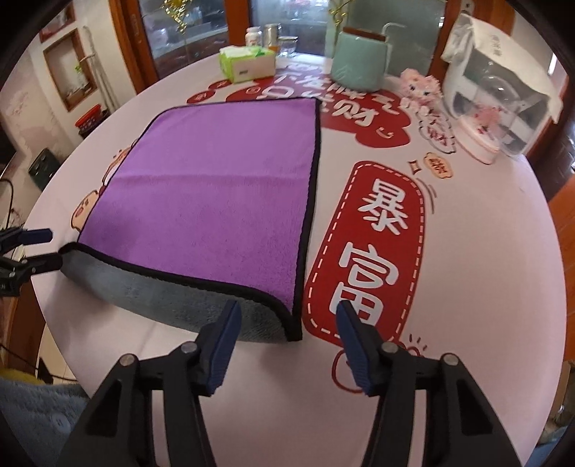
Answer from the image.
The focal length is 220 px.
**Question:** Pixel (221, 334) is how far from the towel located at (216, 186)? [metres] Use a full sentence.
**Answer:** The distance of the towel located at (216, 186) from pixel (221, 334) is about 0.174 metres.

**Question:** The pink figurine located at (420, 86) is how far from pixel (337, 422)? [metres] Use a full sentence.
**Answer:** The distance of pixel (337, 422) from the pink figurine located at (420, 86) is about 0.515 metres.

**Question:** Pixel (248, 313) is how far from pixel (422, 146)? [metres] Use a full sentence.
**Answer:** The distance of pixel (422, 146) from pixel (248, 313) is about 0.335 metres.

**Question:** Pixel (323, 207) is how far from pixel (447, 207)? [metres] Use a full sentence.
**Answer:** The distance of pixel (447, 207) from pixel (323, 207) is about 0.162 metres.

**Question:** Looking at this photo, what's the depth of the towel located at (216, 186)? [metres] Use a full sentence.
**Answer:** Relative to the camera, the towel located at (216, 186) sits at a depth of 0.219 metres.

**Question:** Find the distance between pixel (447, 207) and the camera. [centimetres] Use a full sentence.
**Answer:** Pixel (447, 207) appears at a camera distance of 21.6 centimetres.

